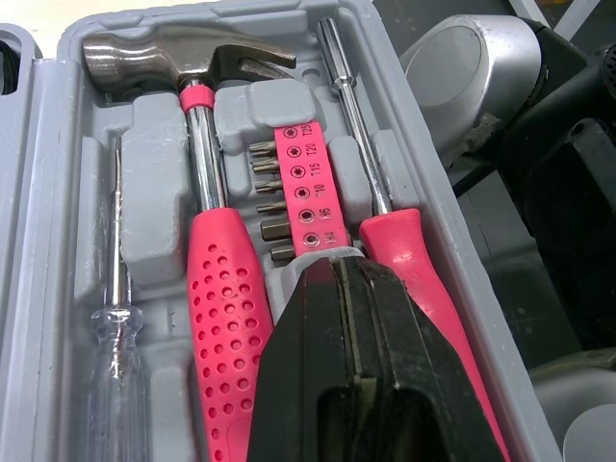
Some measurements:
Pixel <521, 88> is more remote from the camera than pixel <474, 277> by 12.4 centimetres.
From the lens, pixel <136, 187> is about 11.6 centimetres away.
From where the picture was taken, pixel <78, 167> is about 11.6 centimetres away.
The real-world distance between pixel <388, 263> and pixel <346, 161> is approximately 3.9 centimetres.
